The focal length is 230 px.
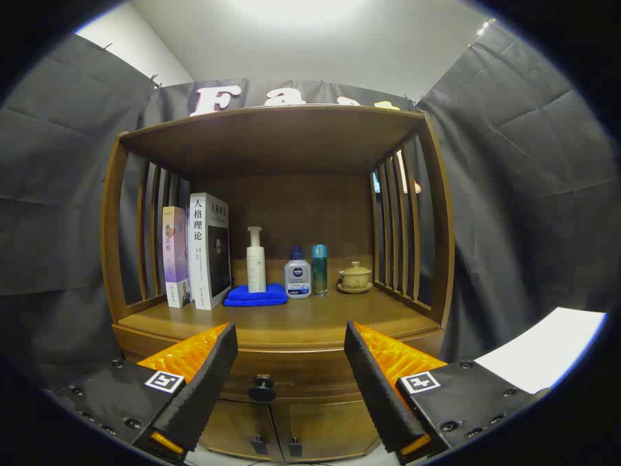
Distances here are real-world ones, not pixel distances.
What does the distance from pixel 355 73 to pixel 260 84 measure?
68.9 centimetres

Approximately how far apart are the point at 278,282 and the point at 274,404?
399mm

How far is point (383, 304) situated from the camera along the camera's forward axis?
0.431 metres

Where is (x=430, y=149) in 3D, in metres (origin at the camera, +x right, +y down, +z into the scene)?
(0.199, -0.157, 0.315)

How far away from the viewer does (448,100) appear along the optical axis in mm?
944

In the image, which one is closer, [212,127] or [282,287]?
[212,127]

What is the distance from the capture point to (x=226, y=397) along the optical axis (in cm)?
24.1

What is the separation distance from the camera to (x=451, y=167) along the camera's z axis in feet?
3.296

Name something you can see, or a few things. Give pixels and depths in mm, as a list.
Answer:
- saucer [354, 290]: 516 mm
- thin purple-covered book [174, 256]: 394 mm
- blue cap [297, 254]: 512 mm
- thicker white-spined book [209, 250]: 426 mm
- wooden desk [319, 319]: 370 mm

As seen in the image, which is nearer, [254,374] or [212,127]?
[254,374]

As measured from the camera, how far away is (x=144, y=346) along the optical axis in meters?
0.250

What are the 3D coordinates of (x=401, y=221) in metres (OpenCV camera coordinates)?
(0.186, -0.026, 0.435)

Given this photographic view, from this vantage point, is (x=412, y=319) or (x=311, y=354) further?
(x=412, y=319)

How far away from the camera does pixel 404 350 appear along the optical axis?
0.100 m

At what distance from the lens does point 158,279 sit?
0.414 meters

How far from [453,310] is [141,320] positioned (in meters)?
1.133

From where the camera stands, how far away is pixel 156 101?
0.867 meters

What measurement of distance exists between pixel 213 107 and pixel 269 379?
1.366 m
